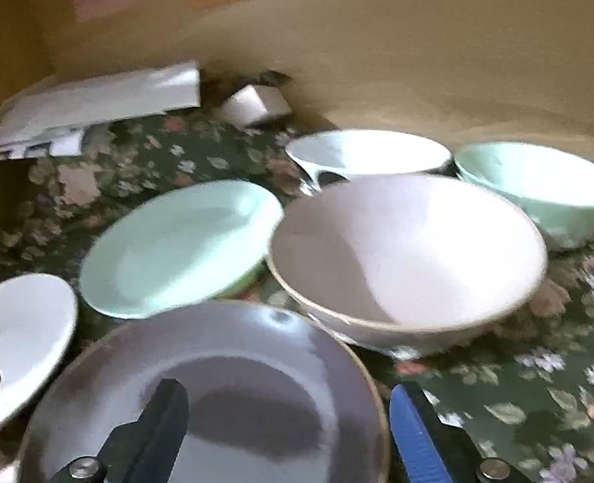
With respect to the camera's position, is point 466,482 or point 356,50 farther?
point 356,50

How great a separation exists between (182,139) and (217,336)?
0.711 ft

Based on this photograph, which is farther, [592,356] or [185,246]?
[185,246]

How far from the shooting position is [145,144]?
37.2 cm

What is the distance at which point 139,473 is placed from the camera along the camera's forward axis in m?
0.07

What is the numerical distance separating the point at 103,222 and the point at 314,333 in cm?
31.7

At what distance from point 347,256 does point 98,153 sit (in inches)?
10.96

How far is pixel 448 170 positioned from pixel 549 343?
164 mm

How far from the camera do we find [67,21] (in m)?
0.44

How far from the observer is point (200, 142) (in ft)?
1.23

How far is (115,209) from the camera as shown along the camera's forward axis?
0.42m

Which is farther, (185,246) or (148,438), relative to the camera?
(185,246)

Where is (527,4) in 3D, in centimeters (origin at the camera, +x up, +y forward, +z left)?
(23.4, 29.4, -21.9)

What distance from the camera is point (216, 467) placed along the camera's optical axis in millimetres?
169

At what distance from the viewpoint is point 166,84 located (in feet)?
1.21

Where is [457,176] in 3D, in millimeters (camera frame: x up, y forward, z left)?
(57, 321, -135)

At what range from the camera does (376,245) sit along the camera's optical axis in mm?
280
